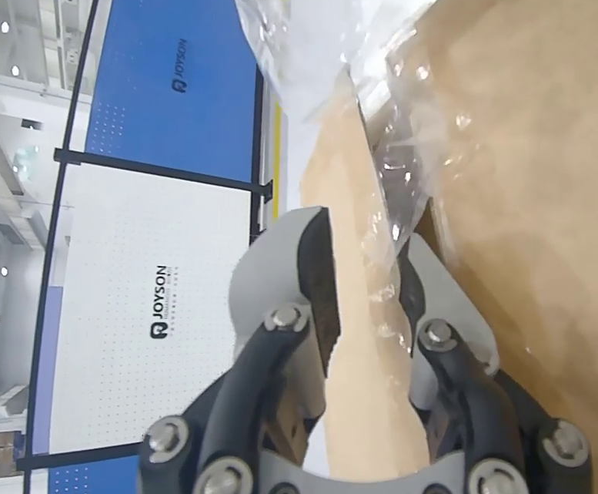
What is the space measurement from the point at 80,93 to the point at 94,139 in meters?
0.272

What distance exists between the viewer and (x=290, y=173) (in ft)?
7.361

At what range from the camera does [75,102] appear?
215.3 centimetres

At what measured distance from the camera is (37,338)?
1.904 metres

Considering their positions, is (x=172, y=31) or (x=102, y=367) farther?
(x=172, y=31)

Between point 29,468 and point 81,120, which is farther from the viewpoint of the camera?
point 81,120

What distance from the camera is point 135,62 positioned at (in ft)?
7.611

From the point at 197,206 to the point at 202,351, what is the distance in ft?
2.822

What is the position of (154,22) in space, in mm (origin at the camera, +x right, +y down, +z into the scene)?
(-910, -1408, 2408)

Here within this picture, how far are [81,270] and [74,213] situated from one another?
30.1 centimetres

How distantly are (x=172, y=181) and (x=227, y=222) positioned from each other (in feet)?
1.290

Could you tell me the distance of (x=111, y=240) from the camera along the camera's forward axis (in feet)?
6.936

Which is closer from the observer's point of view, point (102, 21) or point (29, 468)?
point (29, 468)

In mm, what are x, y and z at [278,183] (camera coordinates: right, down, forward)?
(-120, -405, 2402)

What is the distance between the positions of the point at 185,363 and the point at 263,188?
1.182 meters

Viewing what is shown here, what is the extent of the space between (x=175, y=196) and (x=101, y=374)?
3.343 feet

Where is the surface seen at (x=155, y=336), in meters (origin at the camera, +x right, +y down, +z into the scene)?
(-0.765, 0.483, 2.123)

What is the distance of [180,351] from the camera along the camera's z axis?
2.160m

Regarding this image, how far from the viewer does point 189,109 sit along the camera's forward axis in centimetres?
241.8

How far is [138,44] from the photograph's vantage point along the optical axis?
7.686 feet

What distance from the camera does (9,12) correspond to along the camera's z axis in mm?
7098
